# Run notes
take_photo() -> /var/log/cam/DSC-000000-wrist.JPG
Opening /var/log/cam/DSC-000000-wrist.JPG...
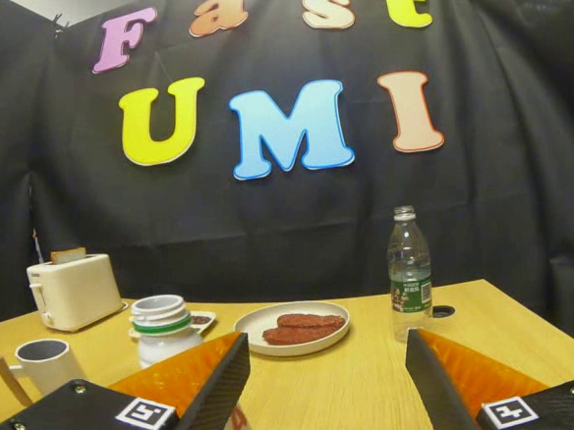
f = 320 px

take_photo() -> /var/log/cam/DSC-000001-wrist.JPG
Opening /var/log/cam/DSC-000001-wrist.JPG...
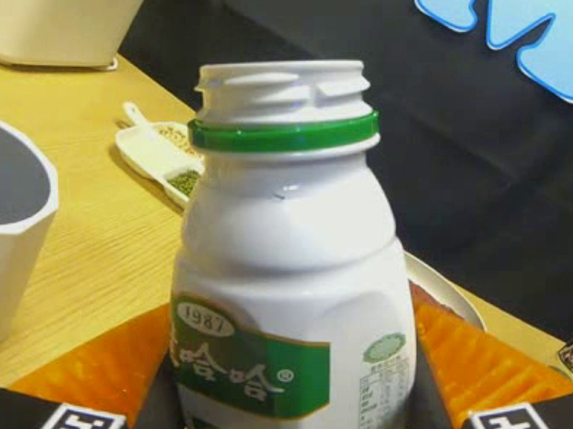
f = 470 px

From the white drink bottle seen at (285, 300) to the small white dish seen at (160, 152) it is 368 mm.
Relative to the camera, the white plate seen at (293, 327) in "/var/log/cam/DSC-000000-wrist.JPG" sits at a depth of 508 mm.
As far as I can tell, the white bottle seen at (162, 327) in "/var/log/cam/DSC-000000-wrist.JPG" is 176 mm from the camera.
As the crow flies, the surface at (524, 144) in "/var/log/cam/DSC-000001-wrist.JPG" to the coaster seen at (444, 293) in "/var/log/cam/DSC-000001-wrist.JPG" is 353 mm.
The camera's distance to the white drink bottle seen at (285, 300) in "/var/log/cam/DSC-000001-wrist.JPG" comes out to 87 mm.
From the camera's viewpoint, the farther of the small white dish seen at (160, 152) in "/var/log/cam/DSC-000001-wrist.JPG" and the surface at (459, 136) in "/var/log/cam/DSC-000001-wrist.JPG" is the surface at (459, 136) in "/var/log/cam/DSC-000001-wrist.JPG".
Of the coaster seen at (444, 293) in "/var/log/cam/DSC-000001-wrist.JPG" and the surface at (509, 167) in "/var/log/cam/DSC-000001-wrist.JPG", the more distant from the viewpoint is the surface at (509, 167) in "/var/log/cam/DSC-000001-wrist.JPG".
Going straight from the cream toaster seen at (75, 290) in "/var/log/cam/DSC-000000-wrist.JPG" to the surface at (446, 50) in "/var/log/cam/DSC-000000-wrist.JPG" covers 1226 mm.
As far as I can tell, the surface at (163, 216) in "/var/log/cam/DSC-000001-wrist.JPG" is 366 mm from the camera.
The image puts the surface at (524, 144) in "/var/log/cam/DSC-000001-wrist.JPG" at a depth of 671 mm.
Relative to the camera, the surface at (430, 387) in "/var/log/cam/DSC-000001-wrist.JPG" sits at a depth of 102 mm.
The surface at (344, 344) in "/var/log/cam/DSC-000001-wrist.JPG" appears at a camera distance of 91 mm.
